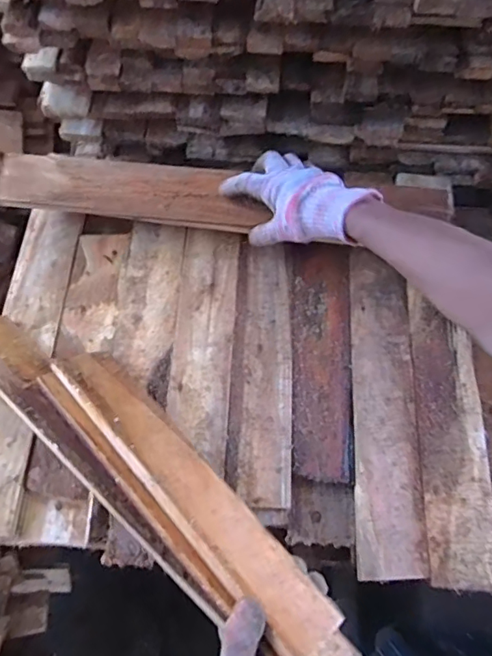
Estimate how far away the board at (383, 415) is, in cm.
57.4
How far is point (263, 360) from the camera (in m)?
0.58
